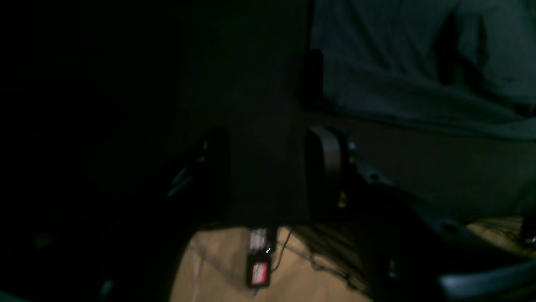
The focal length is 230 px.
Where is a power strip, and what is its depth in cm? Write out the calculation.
Location: (259, 268)
Edge pixels: (246, 257), (271, 259)
Apparent span = sqrt((271 - 246)^2 + (259 - 257)^2) = 25 px
Real span: about 9.9 cm
Distance from the camera = focal length * real span / apparent span = 230 * 9.9 / 25 = 91.1 cm
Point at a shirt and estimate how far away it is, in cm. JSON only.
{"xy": [419, 63], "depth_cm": 26.2}
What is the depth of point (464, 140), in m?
0.305
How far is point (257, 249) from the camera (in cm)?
90.5
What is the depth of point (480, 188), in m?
0.322
